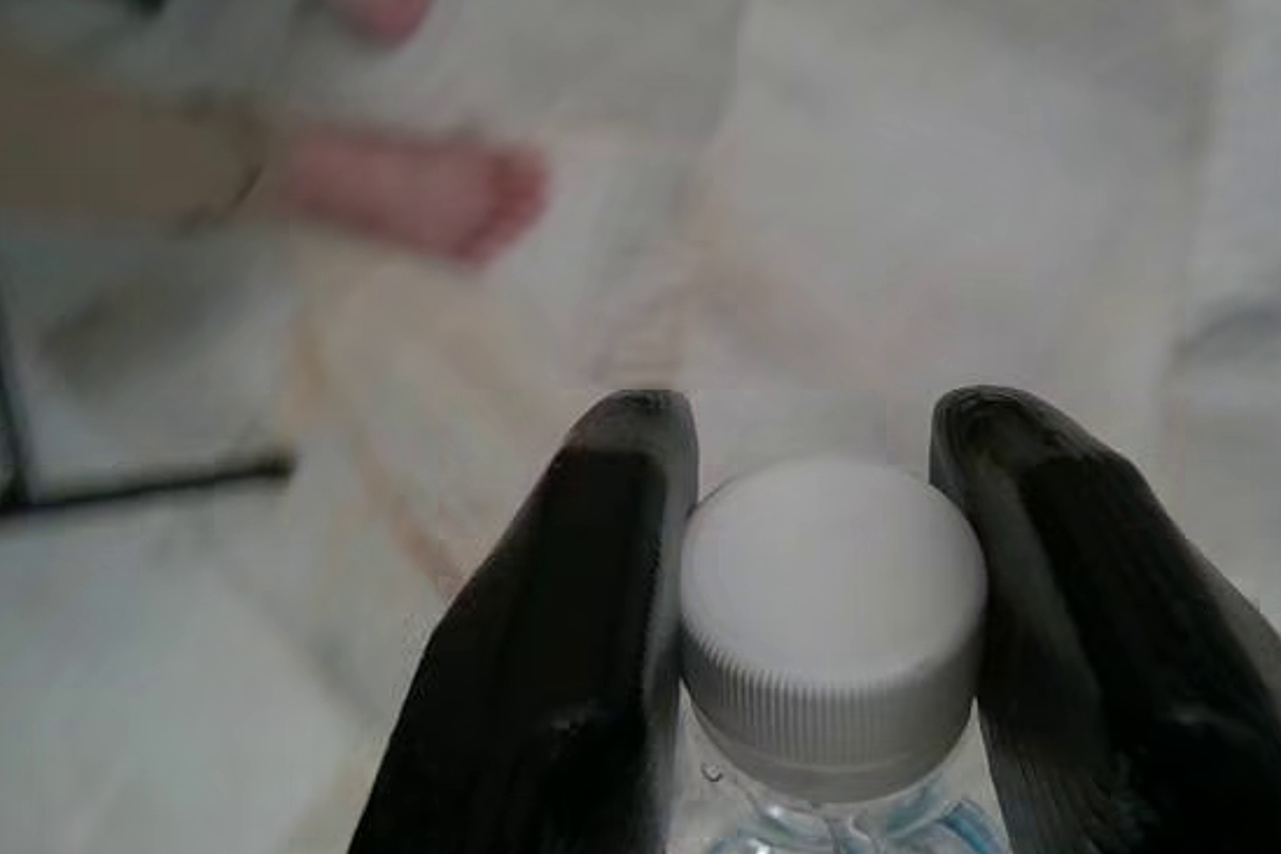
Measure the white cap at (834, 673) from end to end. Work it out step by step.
Actual size ≈ 3.0 cm
Edges: (834, 458), (834, 801)
Size in pixels = 801 − 458 = 343 px
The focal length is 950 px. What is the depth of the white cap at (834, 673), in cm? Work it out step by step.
Distance from the camera = focal length × actual size / size in pixels = 950 × 3.0 / 343 = 8.3 cm
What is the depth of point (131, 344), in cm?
82.1
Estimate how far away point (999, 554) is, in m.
0.077
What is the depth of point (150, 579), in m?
0.801
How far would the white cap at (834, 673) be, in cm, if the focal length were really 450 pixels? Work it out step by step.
Distance from the camera = focal length × actual size / size in pixels = 450 × 3.0 / 343 = 3.9 cm
